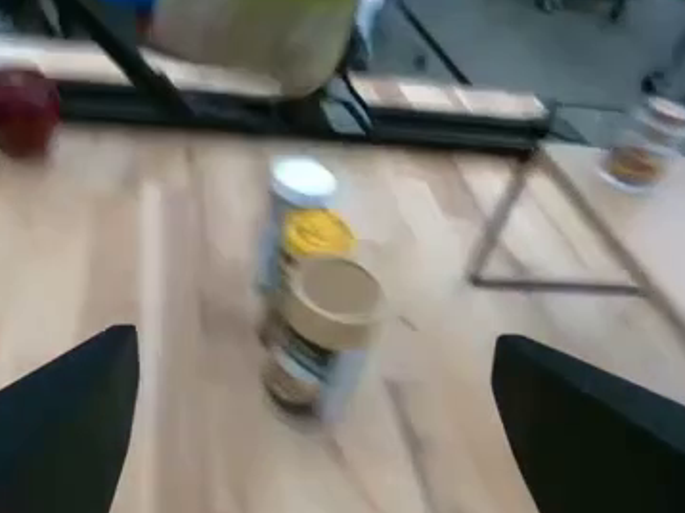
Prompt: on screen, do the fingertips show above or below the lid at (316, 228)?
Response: below

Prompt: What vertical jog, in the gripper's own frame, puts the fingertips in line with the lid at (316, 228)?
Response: down 3.0 in

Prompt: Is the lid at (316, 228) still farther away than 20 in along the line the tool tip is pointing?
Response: nope

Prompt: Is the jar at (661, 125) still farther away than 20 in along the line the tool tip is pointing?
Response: nope

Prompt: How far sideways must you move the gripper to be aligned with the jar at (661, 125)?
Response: right 10.2 in

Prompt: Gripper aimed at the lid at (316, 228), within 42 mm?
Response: nope

